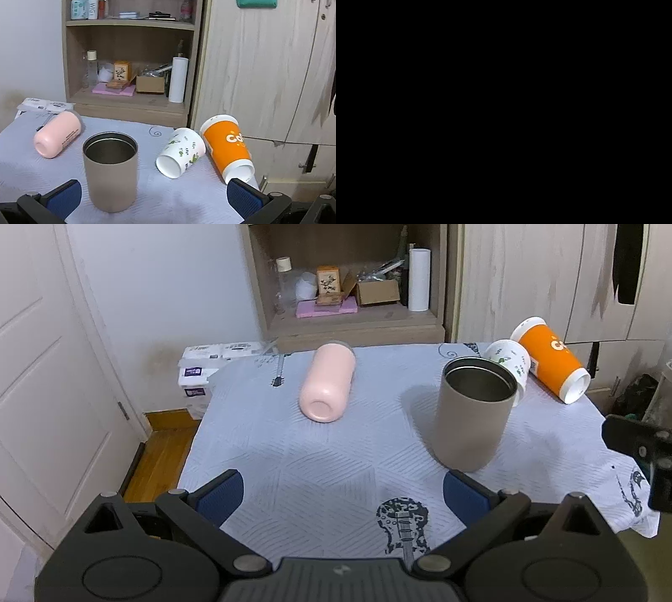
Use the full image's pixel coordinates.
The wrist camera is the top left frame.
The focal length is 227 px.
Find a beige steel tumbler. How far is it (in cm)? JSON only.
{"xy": [111, 171], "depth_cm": 27.3}
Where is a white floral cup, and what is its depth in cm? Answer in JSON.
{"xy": [181, 153], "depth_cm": 38.1}
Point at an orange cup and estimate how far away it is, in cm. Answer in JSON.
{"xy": [228, 149], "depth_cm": 39.1}
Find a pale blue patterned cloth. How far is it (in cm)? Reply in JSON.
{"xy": [181, 211], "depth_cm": 33.4}
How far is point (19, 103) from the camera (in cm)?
127.3
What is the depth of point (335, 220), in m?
0.061
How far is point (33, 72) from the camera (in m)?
1.161
